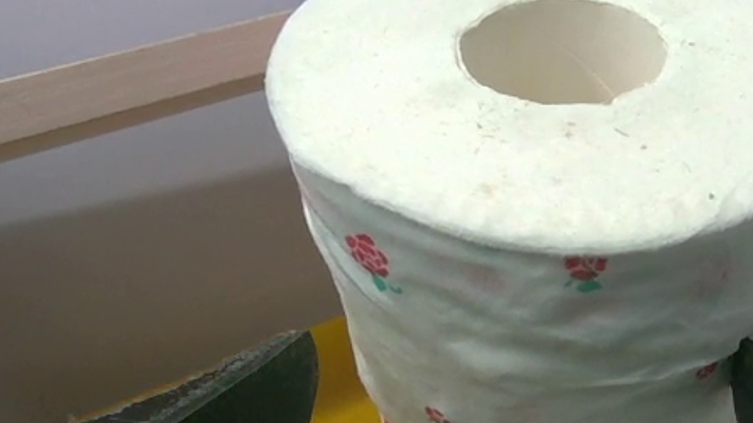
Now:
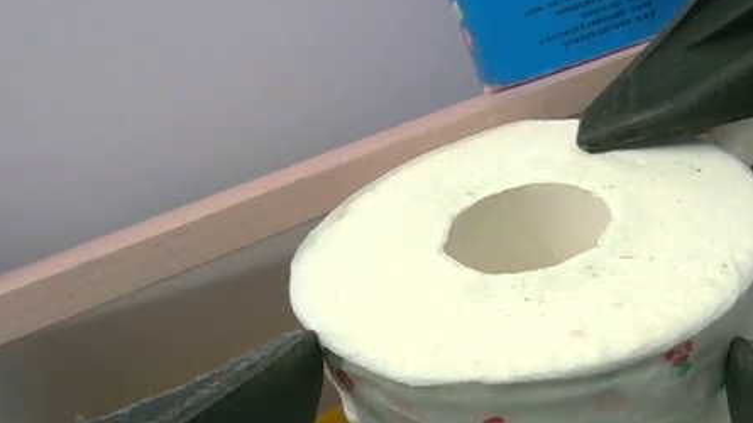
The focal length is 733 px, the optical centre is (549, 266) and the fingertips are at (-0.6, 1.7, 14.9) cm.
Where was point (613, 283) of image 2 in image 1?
[576, 153]
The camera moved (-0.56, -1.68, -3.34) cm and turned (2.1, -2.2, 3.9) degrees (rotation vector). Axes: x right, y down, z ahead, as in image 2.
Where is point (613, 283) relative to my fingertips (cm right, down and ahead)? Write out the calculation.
Match in image 1: (576, 153)
Lens distortion: small
Corrected for the turn = (576, 153) rotated by (-2.1, 2.2, -3.9) degrees = (597, 178)
Parallax in y = 178 - 283 = -105 px
Pixels from centre = 178 - 266 = -88 px
Depth = (focal length * move down - pixels from centre * move ahead) / parallax = (733 * (-1.68) - (-88) * (-3.34)) / (-105) = (-1231.44 - 293.92) / (-105) = -1525.36 / (-105) = 14.5 cm
Right of the camera = (x - centre x) * depth / focal length = (613 - 549) * 14.5 / 733 = 1.3 cm
Down from the camera = (y - centre y) * depth / focal length = (283 - 266) * 14.5 / 733 = 0.3 cm
From the fingertips = (right, down, depth) - fingertips = (1.3, 0.3, 14.5) - (-0.6, 1.7, 14.9) = (1.9, -1.4, -0.4) cm
Is that point where the fingertips would close? maybe
